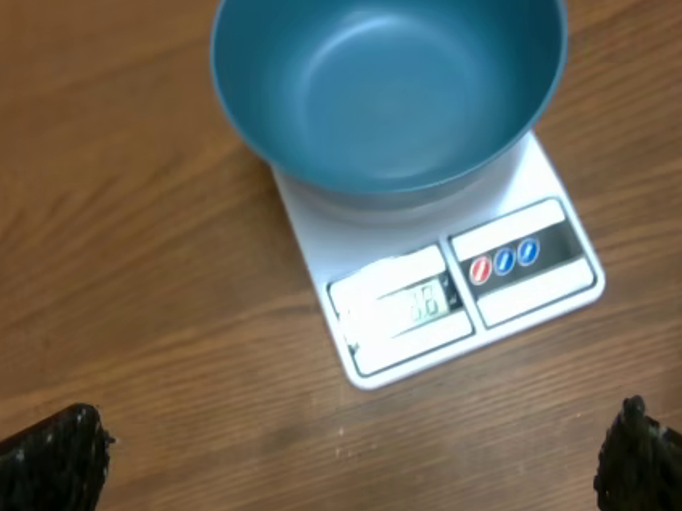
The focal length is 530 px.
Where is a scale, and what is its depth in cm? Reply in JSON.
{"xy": [449, 273], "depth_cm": 29.1}
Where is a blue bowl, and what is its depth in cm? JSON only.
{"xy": [387, 58], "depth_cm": 30.7}
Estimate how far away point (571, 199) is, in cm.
31.8
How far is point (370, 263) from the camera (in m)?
0.293
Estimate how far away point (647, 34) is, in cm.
34.9
